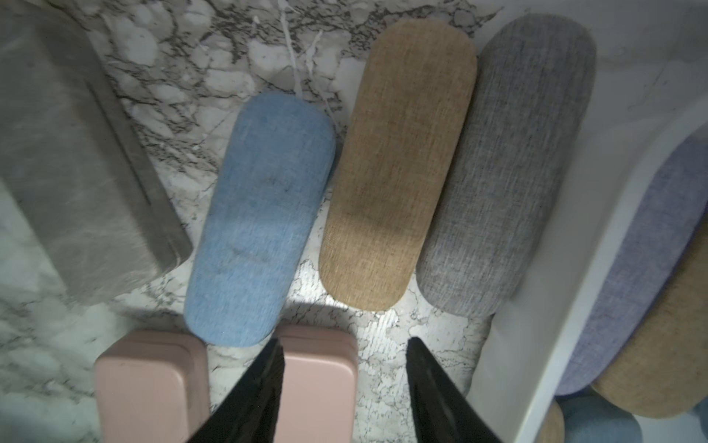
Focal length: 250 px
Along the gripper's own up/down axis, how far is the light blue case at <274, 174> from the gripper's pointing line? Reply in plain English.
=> Move 0.044 m up.
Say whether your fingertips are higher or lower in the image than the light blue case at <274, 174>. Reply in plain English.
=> In the image, the fingertips appear lower than the light blue case at <274, 174>.
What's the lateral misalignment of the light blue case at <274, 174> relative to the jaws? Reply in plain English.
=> 0.043 m left, more or less.
